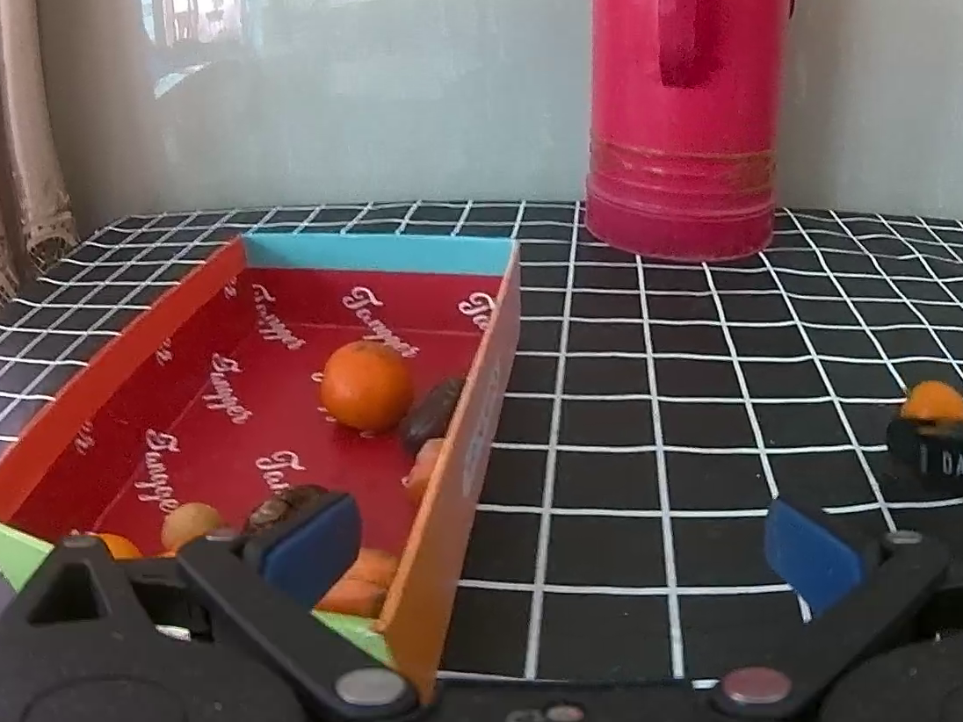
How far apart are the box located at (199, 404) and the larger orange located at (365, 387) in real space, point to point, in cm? 10.3 cm
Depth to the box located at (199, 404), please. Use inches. 11.3 in
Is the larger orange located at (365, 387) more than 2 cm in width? yes
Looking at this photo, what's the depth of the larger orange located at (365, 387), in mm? 260 mm
